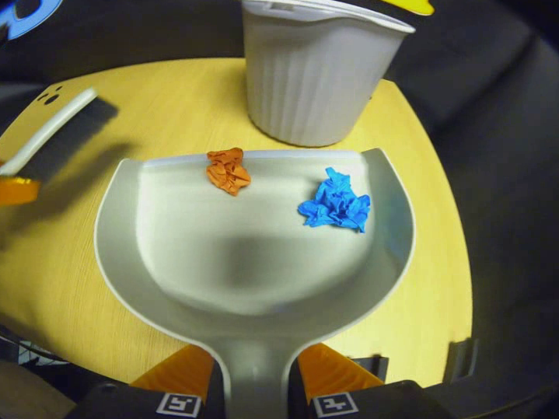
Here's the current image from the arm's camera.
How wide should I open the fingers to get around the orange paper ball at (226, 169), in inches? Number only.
1.1
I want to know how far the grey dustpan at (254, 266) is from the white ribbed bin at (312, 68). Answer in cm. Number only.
22.2
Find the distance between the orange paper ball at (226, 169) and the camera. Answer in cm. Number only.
18.0
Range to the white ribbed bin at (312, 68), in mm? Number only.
199
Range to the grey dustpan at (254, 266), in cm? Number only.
16.5
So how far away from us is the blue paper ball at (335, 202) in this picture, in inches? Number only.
6.7
